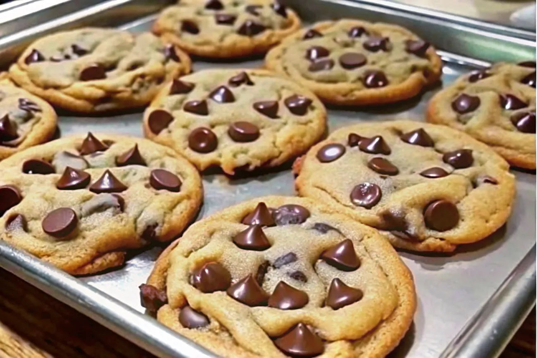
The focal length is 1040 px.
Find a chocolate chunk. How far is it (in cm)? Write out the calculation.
Position in the image: (300, 342)
Opposite edges: (274, 340), (324, 345)
Size in the image = sqrt((324 - 274)^2 + (345 - 340)^2) = 50 px
Physical size ≈ 1.5 cm
Distance from the camera = focal length * physical size / size in the image = 1040 * 1.5 / 50 = 31.2 cm
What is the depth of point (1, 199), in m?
0.383
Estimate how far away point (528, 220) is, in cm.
40.2
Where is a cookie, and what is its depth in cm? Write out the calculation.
Position in the image: (411, 182)
Opposite edges: (295, 163), (513, 200)
Size in the image = sqrt((513 - 295)^2 + (200 - 163)^2) = 221 px
Physical size ≈ 8.5 cm
Distance from the camera = focal length * physical size / size in the image = 1040 * 8.5 / 221 = 40.0 cm
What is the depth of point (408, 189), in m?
0.391
